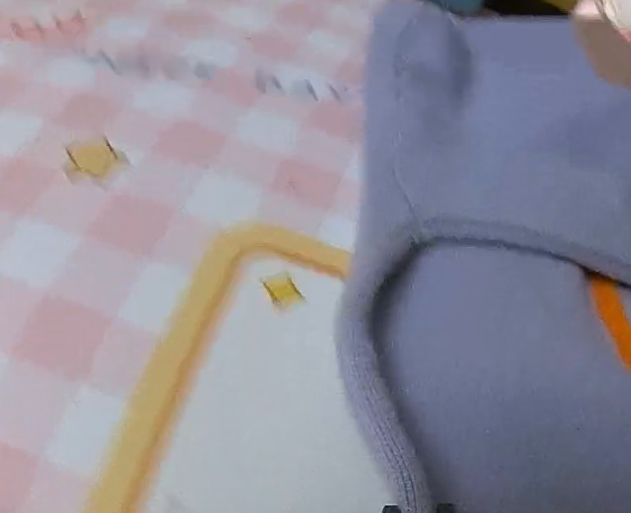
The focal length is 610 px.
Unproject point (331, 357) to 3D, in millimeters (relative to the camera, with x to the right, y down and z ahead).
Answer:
(5, 32, 193)

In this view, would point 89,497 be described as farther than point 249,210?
No

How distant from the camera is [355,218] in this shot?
243mm

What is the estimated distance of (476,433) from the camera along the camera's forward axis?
0.162m

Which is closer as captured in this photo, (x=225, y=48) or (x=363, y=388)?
(x=363, y=388)

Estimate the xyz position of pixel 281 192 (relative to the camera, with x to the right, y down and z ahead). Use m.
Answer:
(-0.014, -0.025, 0.243)

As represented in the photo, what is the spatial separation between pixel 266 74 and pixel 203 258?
0.426ft

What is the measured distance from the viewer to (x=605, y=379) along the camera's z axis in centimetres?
17.5

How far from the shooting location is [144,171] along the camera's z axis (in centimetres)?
23.3

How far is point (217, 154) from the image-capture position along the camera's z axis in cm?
24.9

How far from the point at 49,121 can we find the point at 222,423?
0.156 meters

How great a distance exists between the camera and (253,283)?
0.208 m

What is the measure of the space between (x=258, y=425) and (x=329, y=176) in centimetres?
11.8

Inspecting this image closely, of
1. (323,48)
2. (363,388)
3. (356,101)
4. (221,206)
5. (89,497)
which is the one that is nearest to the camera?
(89,497)

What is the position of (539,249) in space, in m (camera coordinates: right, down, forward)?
(0.082, -0.004, 0.216)

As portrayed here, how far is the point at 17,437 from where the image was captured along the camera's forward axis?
0.152 meters

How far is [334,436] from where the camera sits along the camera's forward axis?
0.174 metres

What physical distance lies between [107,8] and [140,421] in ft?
0.834

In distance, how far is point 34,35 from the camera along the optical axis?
288mm

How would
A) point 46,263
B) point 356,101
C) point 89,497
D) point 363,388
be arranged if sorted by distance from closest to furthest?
point 89,497 → point 363,388 → point 46,263 → point 356,101

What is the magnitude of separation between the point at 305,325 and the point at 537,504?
0.305ft

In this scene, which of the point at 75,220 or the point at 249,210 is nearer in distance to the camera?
the point at 75,220

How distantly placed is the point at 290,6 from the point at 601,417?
0.995 ft
